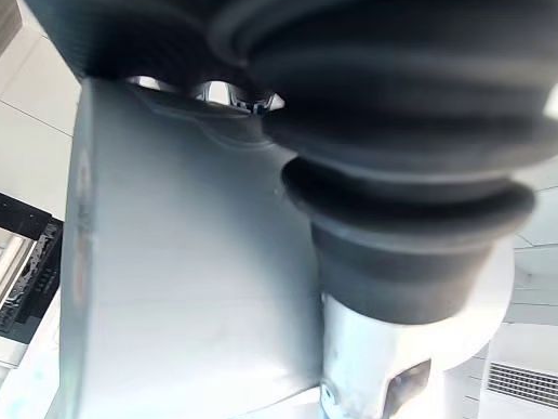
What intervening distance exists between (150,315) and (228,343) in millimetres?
18

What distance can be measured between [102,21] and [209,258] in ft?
0.169

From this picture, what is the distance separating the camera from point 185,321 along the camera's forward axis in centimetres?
6.6

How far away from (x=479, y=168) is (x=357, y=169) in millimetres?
17

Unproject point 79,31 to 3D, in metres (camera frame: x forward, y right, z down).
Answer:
(0.065, -0.041, -0.036)

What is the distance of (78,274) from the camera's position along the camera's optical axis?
0.066 m

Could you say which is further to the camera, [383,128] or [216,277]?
[216,277]

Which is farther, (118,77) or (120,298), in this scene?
(118,77)

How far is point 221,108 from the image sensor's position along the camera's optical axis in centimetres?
8.7

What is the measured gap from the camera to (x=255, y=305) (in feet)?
0.240

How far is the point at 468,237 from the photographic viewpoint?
55 mm

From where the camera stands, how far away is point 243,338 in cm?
7.2

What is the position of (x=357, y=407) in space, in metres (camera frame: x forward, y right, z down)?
(0.080, 0.019, 0.047)

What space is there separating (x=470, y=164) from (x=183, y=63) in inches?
2.54

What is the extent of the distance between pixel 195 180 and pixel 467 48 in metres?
0.055

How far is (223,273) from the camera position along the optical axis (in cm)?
7.0

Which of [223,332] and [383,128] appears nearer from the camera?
[383,128]

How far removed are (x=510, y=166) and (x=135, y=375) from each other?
0.243 ft

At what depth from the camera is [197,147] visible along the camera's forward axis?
0.251ft

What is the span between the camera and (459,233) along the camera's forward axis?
55 millimetres

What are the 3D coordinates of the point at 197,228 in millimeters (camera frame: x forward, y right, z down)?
(70, -18, 4)
